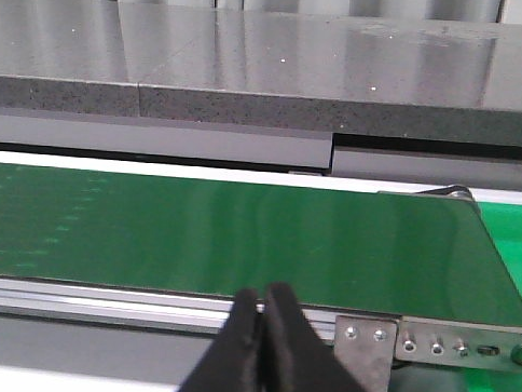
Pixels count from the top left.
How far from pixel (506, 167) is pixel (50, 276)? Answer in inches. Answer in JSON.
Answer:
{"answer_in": 19.5}
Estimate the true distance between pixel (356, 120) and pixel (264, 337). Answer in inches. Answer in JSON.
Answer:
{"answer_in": 20.0}
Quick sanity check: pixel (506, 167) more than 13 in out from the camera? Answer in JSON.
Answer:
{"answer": true}
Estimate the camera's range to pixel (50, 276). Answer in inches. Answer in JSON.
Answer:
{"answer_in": 12.5}
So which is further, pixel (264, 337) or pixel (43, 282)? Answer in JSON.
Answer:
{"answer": "pixel (43, 282)"}
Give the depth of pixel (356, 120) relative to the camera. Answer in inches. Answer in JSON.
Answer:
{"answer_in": 22.7}
